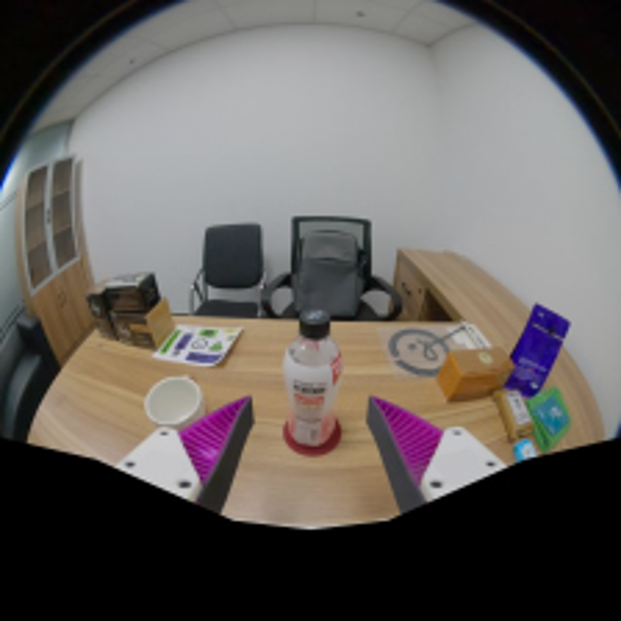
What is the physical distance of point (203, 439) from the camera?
0.324 ft

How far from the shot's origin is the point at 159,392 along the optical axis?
0.294m

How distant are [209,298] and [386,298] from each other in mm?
1367

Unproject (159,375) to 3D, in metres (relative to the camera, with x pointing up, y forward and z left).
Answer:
(-0.138, 0.423, 0.318)

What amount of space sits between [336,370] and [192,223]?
169.2cm

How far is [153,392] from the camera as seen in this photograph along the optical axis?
0.285m

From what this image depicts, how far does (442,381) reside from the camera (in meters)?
0.408

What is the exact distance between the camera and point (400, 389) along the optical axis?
1.370ft

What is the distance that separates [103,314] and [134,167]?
1640mm

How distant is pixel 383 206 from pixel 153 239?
1735 millimetres

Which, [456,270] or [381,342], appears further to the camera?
[456,270]

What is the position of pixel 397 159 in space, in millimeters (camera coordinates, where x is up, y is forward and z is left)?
(992, 1300, -573)

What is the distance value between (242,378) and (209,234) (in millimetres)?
1199

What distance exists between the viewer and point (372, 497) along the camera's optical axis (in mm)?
241

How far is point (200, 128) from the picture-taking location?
1179mm

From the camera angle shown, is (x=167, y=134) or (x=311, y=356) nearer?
(x=311, y=356)

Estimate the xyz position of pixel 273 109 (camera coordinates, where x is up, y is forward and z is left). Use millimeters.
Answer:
(1299, 1146, 245)

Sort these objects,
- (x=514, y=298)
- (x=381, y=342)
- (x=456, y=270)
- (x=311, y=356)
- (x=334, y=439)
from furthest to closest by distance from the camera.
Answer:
(x=456, y=270) → (x=514, y=298) → (x=381, y=342) → (x=334, y=439) → (x=311, y=356)

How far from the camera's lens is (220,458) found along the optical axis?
8.6 centimetres

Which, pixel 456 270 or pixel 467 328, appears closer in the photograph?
pixel 467 328

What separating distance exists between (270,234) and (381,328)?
1211 millimetres

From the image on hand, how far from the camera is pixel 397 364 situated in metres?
0.479

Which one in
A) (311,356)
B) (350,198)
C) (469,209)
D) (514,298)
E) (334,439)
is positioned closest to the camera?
(311,356)
